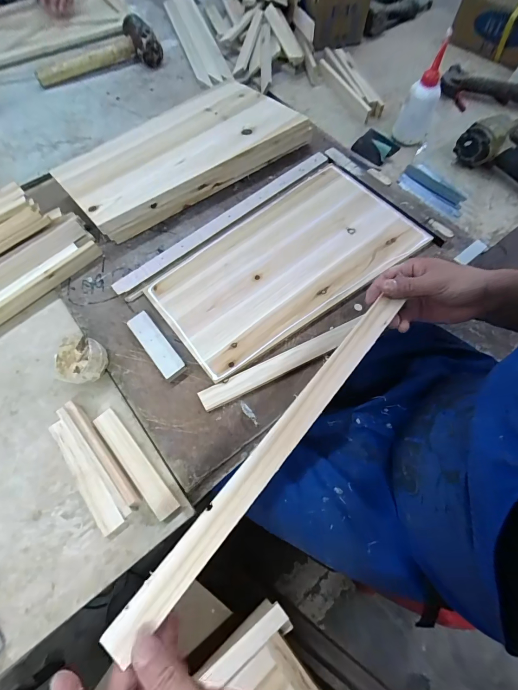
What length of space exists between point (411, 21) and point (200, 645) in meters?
1.370

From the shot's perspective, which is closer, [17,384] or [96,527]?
[96,527]

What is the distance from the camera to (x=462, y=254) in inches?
20.63

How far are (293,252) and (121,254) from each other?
0.940 feet

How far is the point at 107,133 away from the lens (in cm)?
66.5

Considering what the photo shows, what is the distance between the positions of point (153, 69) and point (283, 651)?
120.2 centimetres

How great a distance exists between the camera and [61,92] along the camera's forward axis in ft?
2.385

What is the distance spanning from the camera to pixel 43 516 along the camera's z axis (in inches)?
15.07

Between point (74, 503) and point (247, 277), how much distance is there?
0.377 meters

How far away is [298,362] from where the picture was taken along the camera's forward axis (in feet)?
1.461

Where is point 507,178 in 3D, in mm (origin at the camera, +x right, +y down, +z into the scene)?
(468, -314, 605)

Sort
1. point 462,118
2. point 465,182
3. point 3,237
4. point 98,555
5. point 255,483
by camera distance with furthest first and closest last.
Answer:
point 462,118 → point 465,182 → point 3,237 → point 98,555 → point 255,483

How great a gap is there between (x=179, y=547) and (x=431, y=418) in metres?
0.343

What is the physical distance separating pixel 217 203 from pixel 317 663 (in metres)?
0.919

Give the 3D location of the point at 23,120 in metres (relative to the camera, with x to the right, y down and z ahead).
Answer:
(-0.512, -0.489, 0.699)

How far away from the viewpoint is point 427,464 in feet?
1.305

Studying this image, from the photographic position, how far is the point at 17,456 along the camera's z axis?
0.408 metres

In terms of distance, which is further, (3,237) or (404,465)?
(3,237)

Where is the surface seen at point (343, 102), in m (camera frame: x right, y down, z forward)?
(0.184, -0.530, 0.701)

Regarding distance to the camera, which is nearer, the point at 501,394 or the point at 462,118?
the point at 501,394

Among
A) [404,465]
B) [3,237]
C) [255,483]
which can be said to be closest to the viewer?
[255,483]

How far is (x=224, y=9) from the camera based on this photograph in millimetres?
965

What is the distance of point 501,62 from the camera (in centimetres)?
73.2
